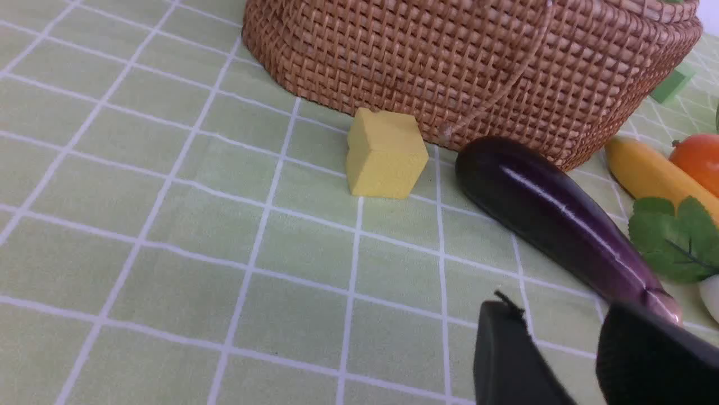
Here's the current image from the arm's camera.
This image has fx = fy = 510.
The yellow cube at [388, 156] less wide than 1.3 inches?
nope

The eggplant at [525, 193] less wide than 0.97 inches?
nope

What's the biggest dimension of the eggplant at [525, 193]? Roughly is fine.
15 centimetres

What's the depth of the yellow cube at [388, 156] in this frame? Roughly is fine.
27 centimetres

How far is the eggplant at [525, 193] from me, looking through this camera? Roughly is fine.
28 centimetres

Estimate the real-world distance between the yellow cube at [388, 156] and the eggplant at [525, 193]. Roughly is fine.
8 centimetres

